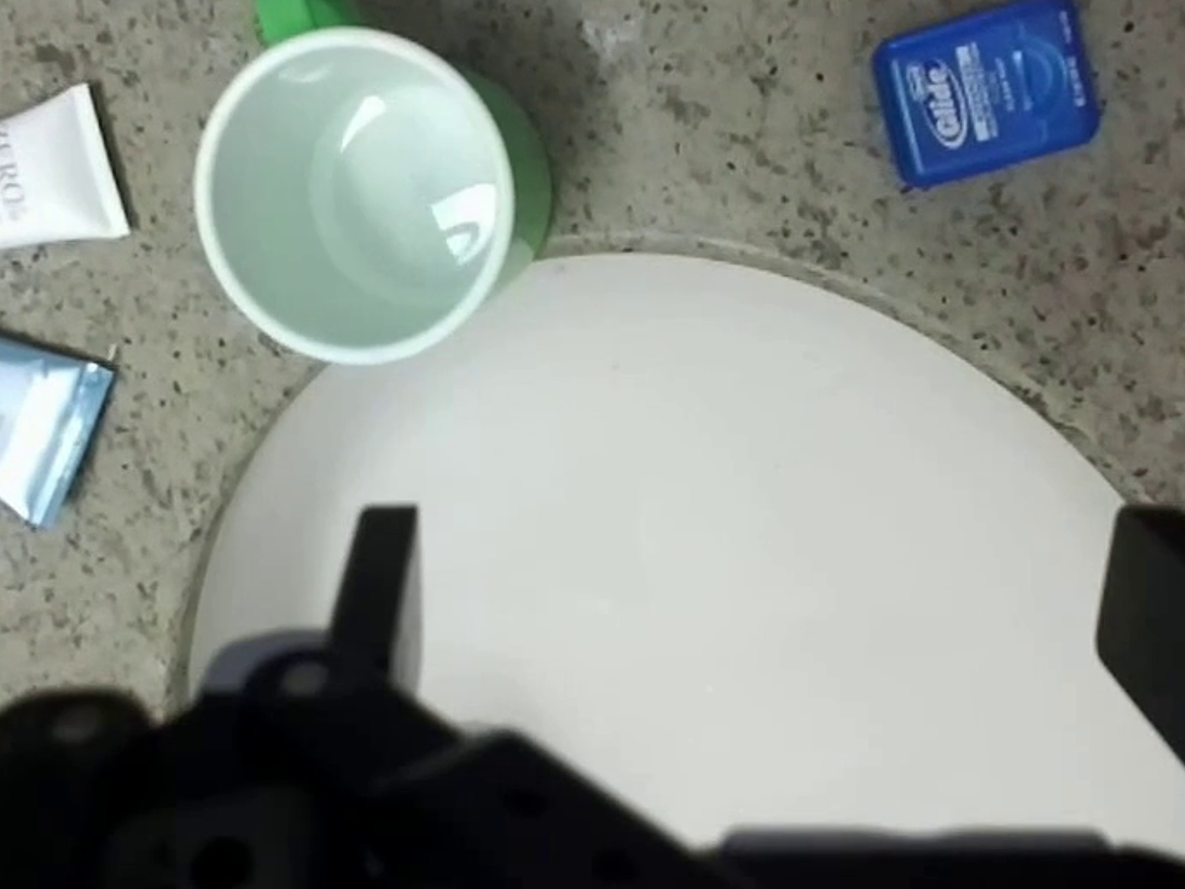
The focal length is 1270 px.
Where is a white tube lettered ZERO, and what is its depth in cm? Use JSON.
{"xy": [4, 187], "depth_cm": 37.8}
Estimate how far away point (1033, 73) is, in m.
0.326
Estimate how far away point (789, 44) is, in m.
0.351
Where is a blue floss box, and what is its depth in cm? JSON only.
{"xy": [988, 106], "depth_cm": 33.0}
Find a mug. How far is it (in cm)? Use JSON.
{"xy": [374, 187], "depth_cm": 35.3}
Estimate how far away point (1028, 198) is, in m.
0.348
